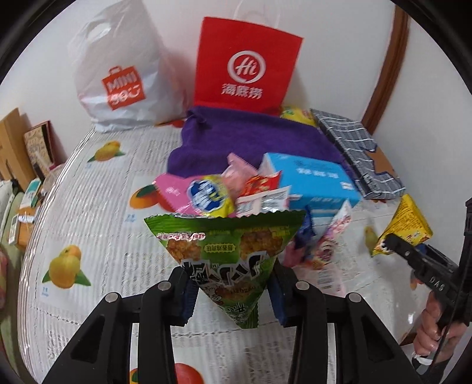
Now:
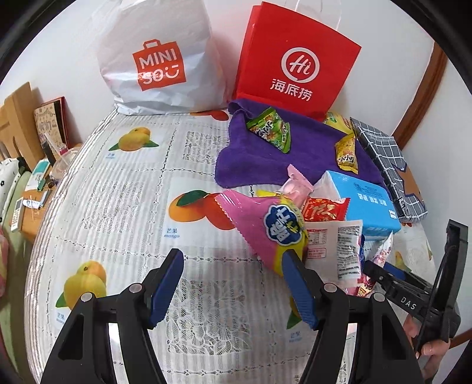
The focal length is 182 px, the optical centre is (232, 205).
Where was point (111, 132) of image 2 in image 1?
[89, 147]
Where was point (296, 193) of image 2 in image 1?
[235, 175]
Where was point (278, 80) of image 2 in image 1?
[228, 84]
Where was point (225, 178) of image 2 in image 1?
[176, 172]
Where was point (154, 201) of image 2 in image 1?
[120, 196]
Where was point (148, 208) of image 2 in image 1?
[114, 202]
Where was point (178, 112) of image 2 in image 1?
[143, 125]
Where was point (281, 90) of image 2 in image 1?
[232, 93]
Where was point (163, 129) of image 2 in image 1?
[130, 140]
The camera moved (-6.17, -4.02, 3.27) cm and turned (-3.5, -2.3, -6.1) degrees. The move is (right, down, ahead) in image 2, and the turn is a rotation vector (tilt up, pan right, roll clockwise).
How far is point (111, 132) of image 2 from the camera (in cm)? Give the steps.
Same point in image 1: (89, 147)
Lens distortion: too large to triangulate
Depth ≈ 26.2 cm
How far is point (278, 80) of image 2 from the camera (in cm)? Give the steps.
Same point in image 1: (228, 84)
Lens distortion: too large to triangulate
Depth ≈ 30.7 cm
